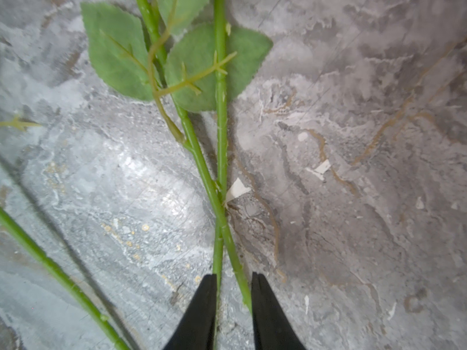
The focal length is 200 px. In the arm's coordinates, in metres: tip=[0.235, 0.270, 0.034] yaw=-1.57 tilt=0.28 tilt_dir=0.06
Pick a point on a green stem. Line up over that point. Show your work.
Green stem: pixel (49, 265)
Spot straight below the gripper: (237, 254)
Error right in the image ≈ -0.118 m
Error up in the image ≈ -0.010 m
Image right, in the arm's axes = (cos(yaw), sin(yaw)) = (cos(-1.57), sin(-1.57)) = (0.001, -1.000)
Image up, in the arm's axes = (-sin(yaw), cos(yaw)) = (1.000, 0.001)
Move = error right × image right + error up × image up = -0.118 × (0.001, -1.000) + (-0.010) × (1.000, 0.001) = (-0.010, 0.118) m
Goal = tip + move = (0.235, 0.270) + (-0.010, 0.118) = (0.225, 0.388) m
Length of the move = √((-0.010)² + 0.118²) = 0.118 m
Lined up to begin with (within 0.02 m)? 0.118 ≥ 0.02, so no
